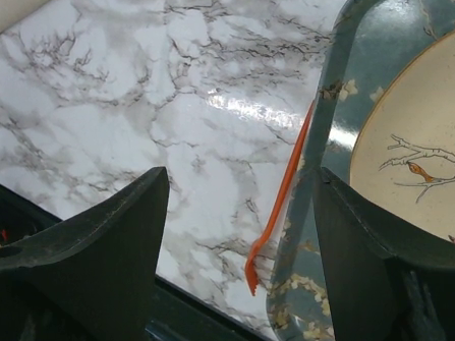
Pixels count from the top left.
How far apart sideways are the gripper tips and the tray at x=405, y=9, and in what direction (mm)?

Looks like 101 mm to the right.

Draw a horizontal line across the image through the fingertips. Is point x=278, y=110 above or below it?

In the image, point x=278, y=110 is above the fingertips.

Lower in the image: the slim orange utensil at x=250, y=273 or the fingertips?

The slim orange utensil at x=250, y=273 is lower in the image.

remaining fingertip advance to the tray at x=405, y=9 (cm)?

Something like 13.1 cm.

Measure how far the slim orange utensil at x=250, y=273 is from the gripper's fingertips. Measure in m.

roughly 0.224 m

